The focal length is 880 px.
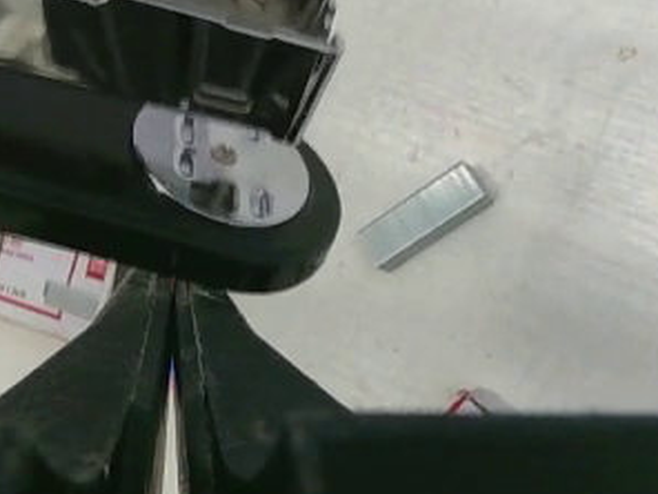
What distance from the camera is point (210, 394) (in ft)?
0.288

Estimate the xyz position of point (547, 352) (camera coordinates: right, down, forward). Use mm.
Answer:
(54, 26, 235)

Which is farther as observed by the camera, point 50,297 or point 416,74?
point 50,297

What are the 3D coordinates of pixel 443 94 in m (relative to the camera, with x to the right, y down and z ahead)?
(0.032, -0.044, 0.257)

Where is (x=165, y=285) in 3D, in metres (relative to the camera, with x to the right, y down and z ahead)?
(-0.024, 0.006, 0.128)

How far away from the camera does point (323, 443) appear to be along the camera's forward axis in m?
0.037

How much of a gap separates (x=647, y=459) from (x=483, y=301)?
210mm

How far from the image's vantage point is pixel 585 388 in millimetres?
230

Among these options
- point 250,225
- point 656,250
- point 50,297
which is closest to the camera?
point 250,225

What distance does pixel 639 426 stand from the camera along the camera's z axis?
37mm

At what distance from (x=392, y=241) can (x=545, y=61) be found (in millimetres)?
65

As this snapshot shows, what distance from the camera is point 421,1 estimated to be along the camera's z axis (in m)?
0.265

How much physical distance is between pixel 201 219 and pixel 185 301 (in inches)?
0.49

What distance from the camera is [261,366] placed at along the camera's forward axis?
3.84 inches

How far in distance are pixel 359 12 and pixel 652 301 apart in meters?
0.119

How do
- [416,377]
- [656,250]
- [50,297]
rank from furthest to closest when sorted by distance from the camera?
[50,297] > [416,377] > [656,250]

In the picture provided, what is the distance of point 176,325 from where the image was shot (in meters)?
0.118

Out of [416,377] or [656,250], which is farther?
[416,377]

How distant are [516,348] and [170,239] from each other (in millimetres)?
142

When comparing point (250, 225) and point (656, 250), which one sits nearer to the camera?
point (250, 225)

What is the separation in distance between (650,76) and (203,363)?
0.176 meters

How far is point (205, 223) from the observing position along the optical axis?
11.9 cm

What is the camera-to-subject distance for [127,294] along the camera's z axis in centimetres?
12.3
